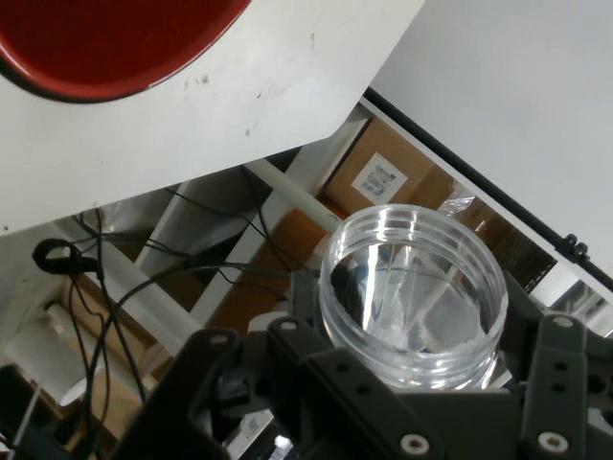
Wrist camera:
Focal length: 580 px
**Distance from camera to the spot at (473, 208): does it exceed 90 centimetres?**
yes

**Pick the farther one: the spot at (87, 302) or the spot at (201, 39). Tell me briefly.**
The spot at (87, 302) is farther.

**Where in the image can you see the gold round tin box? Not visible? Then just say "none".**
none

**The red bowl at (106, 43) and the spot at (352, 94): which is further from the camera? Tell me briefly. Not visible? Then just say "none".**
the spot at (352, 94)

